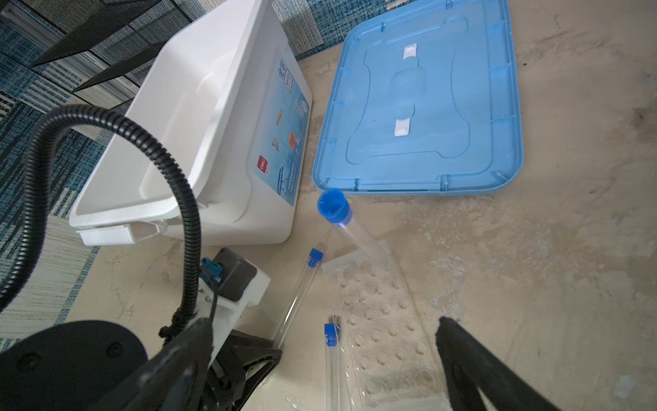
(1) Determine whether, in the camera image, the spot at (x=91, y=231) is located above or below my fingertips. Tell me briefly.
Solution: In the camera image, the spot at (x=91, y=231) is above the fingertips.
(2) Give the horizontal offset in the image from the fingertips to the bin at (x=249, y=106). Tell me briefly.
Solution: Roughly 80 mm left.
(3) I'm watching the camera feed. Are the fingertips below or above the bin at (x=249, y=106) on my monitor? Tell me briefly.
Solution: In the camera image, the fingertips are below the bin at (x=249, y=106).
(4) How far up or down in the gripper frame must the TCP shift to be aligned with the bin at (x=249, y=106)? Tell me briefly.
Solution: Offset is 61 mm up.
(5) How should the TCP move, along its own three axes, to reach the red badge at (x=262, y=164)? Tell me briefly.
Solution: The red badge at (x=262, y=164) is 71 mm left, 1 mm up and 202 mm forward.
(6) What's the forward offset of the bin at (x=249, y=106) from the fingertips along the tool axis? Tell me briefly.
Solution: Around 212 mm forward.
